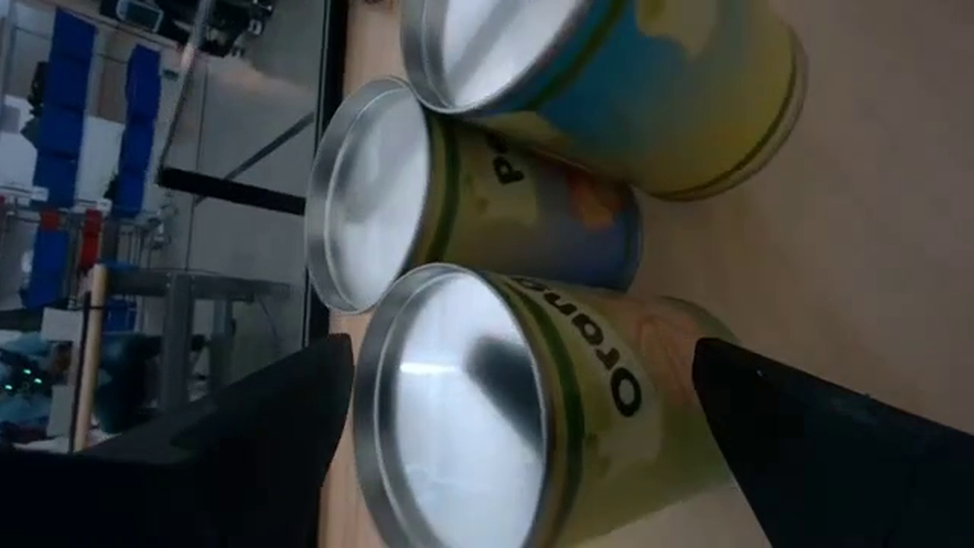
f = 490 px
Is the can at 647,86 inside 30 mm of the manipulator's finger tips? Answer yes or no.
no

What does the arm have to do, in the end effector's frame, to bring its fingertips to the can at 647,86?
right by 26 mm, up by 58 mm, forward by 24 mm

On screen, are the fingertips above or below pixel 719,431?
above

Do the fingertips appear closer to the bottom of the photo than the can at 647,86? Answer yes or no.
yes

